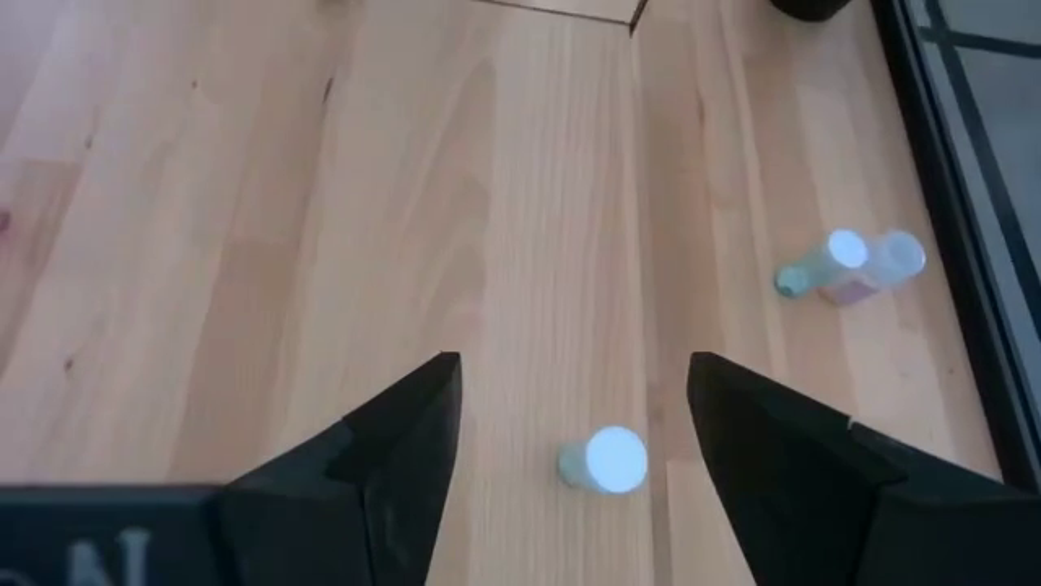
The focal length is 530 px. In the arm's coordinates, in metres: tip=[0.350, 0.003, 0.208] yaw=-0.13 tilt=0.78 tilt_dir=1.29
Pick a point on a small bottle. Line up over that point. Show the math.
Small bottle: at (895, 266)
Going straight down, the gripper lands at: (489, 459)
Error right in the image ≈ 0.257 m
Error up in the image ≈ 0.122 m
Image right, in the arm's axes = (cos(yaw), sin(yaw)) = (cos(-0.13), sin(-0.13)) = (0.992, -0.130)
Image up, in the arm's axes = (-sin(yaw), cos(yaw)) = (0.130, 0.992)
Move = error right × image right + error up × image up = 0.257 × (0.992, -0.130) + 0.122 × (0.130, 0.992) = (0.271, 0.088) m
Goal = tip + move = (0.350, 0.003) + (0.271, 0.088) = (0.621, 0.091) m
Distance to move = √(0.271² + 0.088²) = 0.285 m
Lined up already (within 0.02 m)? 0.285 ≥ 0.02, so no
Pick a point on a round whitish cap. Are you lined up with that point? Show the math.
Round whitish cap: at (615, 453)
Going straight down, the gripper lands at: (489, 459)
Error right in the image ≈ 0.047 m
Error up in the image ≈ -0.002 m
Image right, in the arm's axes = (cos(yaw), sin(yaw)) = (cos(-0.13), sin(-0.13)) = (0.992, -0.130)
Image up, in the arm's axes = (-sin(yaw), cos(yaw)) = (0.130, 0.992)
Move = error right × image right + error up × image up = 0.047 × (0.992, -0.130) + (-0.002) × (0.130, 0.992) = (0.046, -0.008) m
Goal = tip + move = (0.350, 0.003) + (0.046, -0.008) = (0.396, -0.005) m
Distance to move = √(0.046² + (-0.008)²) = 0.047 m
Lined up (within 0.02 m)? 0.047 ≥ 0.02, so no
